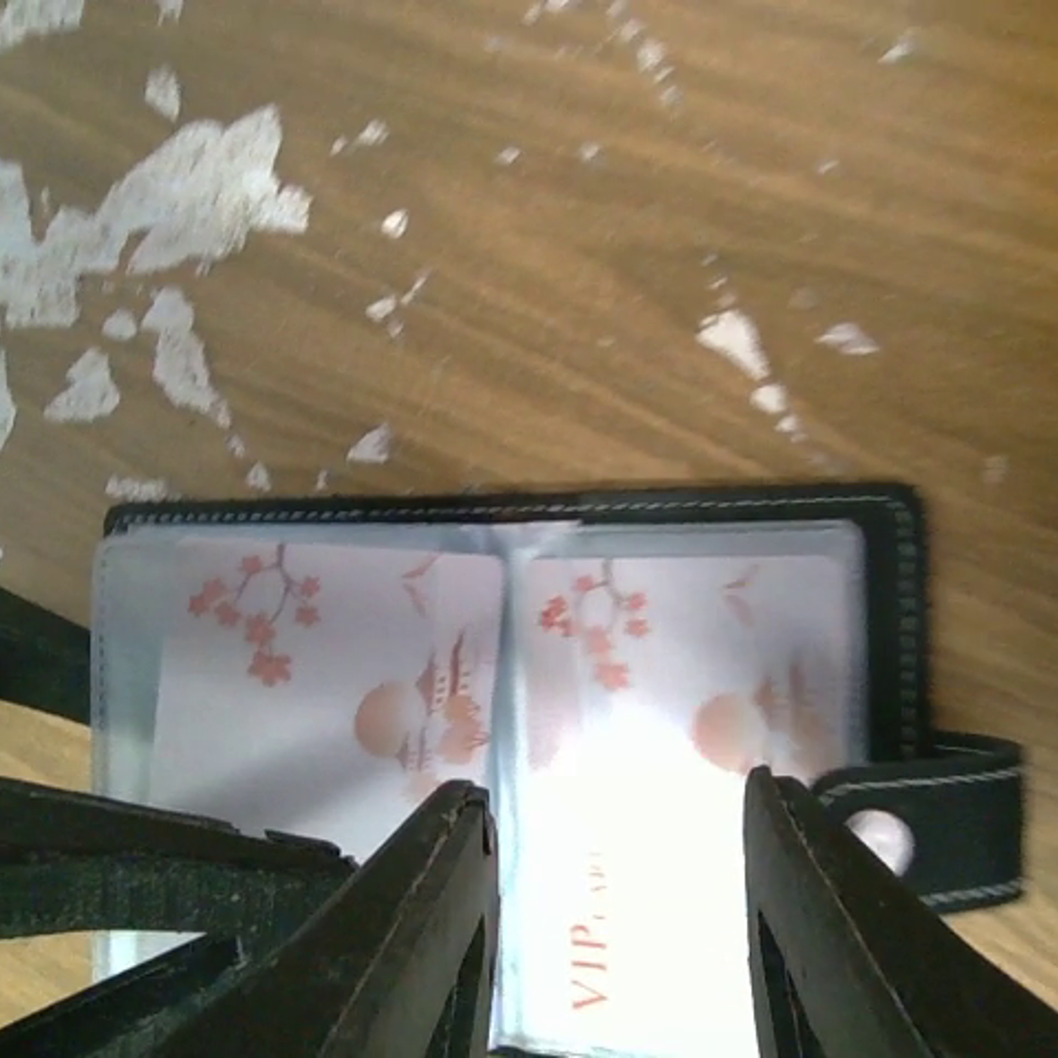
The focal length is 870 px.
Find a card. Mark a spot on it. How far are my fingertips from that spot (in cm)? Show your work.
Where the fingertips would meet: pixel (620, 828), depth ≈ 9.6 cm
Card: pixel (327, 688), depth ≈ 15.4 cm
Ahead = object depth − fingertip depth = 15.4 − 9.6 = 5.8 cm
Right of the fingertips ≈ -5.2 cm
Down from the fingertips ≈ -0.5 cm
Distance = √(ahead² + right² + down²) = √(5.8² + (-5.2)² + (-0.5)²) = 7.8 cm
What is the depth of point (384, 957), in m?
0.06
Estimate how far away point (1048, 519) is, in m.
0.14
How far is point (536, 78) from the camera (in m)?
0.15
